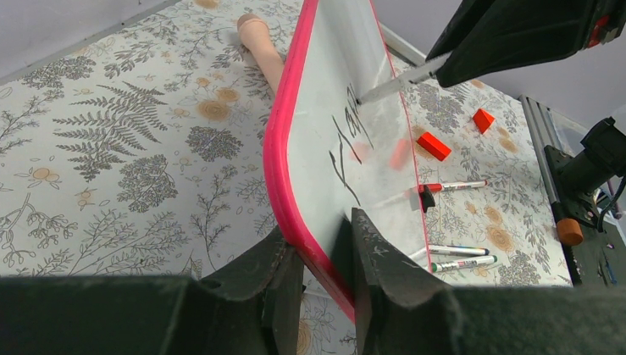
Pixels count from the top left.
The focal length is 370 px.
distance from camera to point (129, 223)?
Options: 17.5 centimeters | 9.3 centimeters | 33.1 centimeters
33.1 centimeters

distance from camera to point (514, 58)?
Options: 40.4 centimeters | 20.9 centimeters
20.9 centimeters

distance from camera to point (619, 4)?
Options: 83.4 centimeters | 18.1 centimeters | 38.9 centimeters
18.1 centimeters

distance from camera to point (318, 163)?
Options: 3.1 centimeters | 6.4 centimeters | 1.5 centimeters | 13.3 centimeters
13.3 centimeters

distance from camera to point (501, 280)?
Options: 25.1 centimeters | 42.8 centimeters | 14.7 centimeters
42.8 centimeters

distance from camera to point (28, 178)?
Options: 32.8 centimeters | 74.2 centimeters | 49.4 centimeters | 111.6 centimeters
32.8 centimeters

